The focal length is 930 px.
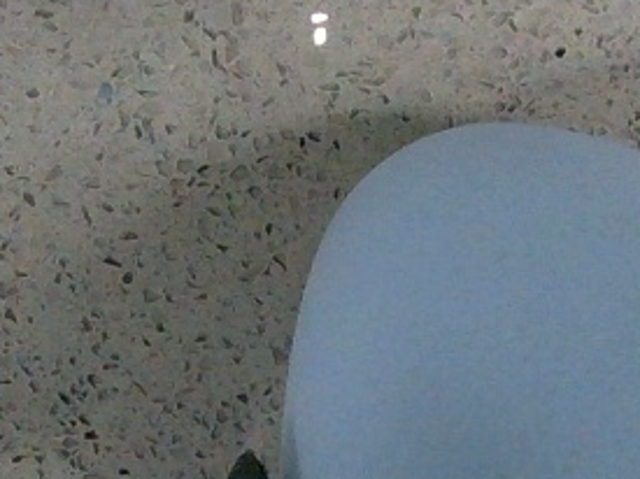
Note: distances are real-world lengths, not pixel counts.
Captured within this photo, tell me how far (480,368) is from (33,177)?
11.2 cm

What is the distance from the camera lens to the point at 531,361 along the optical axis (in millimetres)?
78

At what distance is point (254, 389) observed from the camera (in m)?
0.170

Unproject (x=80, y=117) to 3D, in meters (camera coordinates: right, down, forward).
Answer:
(-0.044, -0.023, 0.170)

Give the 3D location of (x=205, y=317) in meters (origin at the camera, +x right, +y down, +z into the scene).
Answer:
(-0.021, 0.014, 0.170)

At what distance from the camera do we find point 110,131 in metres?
0.170

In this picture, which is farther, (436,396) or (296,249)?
(296,249)

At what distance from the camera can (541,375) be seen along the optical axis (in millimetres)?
76

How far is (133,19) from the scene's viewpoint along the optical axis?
172 mm

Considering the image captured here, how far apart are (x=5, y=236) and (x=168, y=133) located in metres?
0.035

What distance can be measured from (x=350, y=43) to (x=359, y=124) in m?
0.015

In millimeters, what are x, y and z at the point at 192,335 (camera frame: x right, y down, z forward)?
(-24, 18, 169)

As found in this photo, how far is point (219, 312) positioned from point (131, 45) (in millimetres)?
52

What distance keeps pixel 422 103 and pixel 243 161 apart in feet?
0.113

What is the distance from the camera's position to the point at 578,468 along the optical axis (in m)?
0.068

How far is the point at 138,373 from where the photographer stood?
0.167 meters

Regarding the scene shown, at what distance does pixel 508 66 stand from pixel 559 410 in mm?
117

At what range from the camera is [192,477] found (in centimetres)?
16.7

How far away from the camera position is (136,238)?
16.9 centimetres
